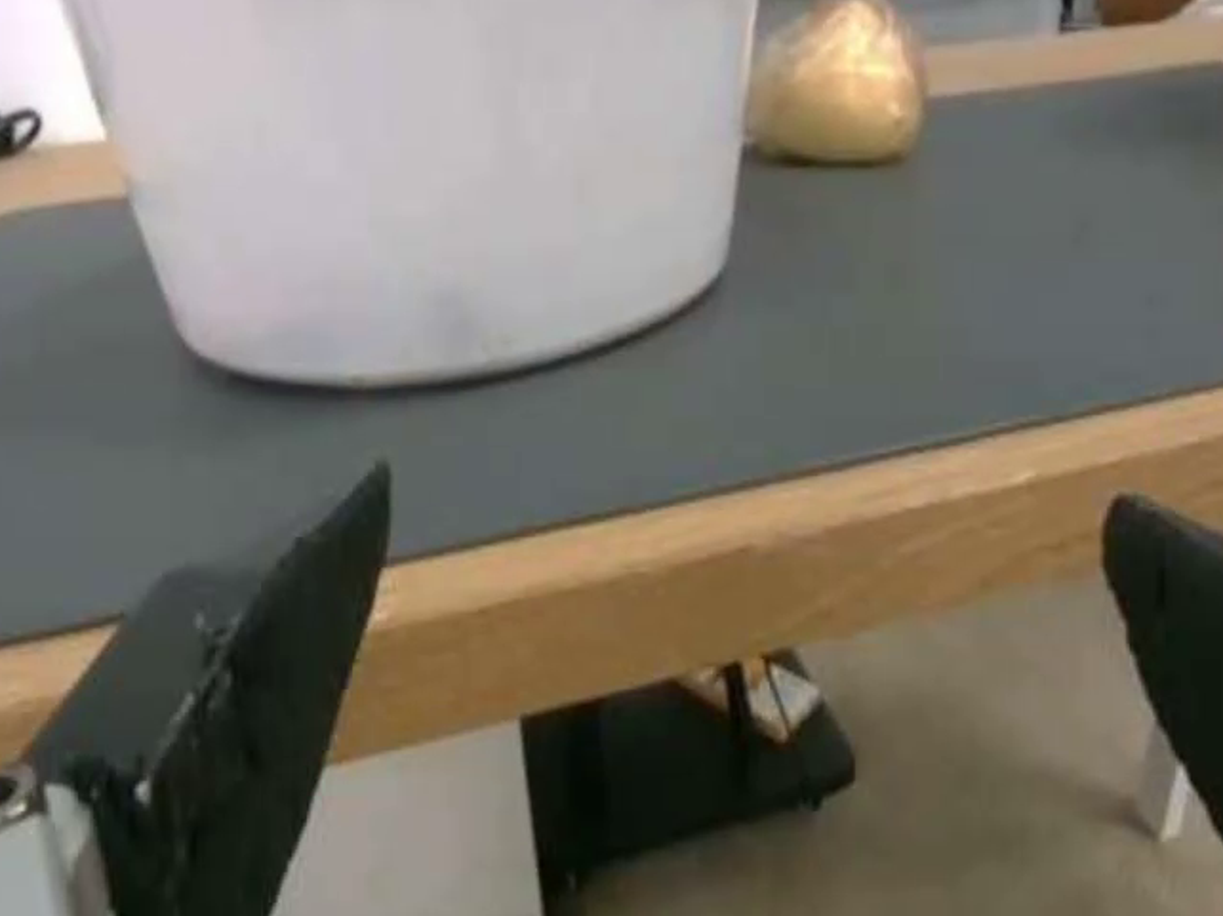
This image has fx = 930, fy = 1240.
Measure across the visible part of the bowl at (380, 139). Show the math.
Physical size ≈ 18.5 cm
Edges: (123, 161), (744, 109)
Size in pixels = √((744 − 123)² + (161 − 109)²) = 623 px
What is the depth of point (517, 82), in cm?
24.1
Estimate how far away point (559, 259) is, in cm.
27.2
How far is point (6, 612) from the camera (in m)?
0.20
